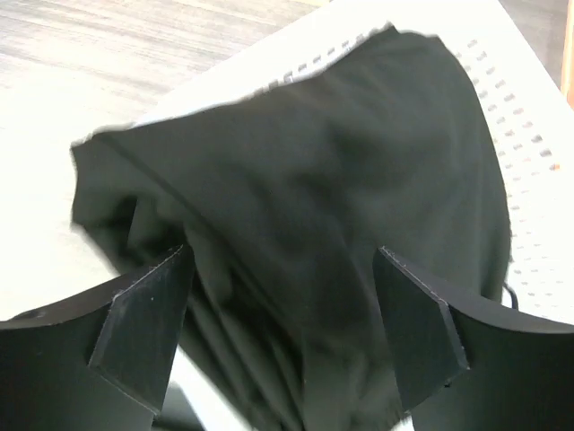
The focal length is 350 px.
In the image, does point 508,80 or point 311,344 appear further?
point 508,80

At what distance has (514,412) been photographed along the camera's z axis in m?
0.062

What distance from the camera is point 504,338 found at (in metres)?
0.059

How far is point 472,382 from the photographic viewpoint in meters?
0.070

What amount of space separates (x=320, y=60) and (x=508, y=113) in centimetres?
12.6

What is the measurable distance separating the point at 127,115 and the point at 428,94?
239 mm

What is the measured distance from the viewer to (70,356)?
69mm

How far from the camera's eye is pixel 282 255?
14.4 cm

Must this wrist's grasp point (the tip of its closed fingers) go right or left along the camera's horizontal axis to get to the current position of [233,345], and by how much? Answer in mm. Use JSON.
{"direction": "left", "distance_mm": 24}

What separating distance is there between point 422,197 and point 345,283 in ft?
0.197

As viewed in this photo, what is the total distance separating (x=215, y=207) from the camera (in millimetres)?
134

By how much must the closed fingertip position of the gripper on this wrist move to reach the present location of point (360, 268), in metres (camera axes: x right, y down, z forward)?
(0.036, 0.006, 0.009)

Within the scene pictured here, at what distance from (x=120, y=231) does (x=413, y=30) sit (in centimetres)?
21.4

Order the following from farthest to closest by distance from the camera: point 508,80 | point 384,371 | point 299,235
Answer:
point 508,80, point 384,371, point 299,235

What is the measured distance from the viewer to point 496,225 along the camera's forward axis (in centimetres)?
21.3

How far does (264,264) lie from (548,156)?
0.195 metres

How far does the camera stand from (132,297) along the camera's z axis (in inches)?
3.75

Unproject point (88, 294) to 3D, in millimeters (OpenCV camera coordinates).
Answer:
(-54, 21, 93)

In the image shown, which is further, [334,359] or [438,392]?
[334,359]

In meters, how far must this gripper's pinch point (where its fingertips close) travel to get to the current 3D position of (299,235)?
0.012

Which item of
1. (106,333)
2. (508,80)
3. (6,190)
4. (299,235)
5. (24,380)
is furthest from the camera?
(6,190)

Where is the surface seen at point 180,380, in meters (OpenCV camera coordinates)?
(-0.056, 0.086, 0.182)

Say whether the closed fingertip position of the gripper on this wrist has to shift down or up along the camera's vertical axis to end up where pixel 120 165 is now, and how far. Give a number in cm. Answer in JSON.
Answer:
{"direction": "up", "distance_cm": 3.6}

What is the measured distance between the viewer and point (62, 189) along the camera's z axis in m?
0.289

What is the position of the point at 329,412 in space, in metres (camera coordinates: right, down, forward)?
(0.020, 0.097, 0.171)

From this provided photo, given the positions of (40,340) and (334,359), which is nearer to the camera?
(40,340)
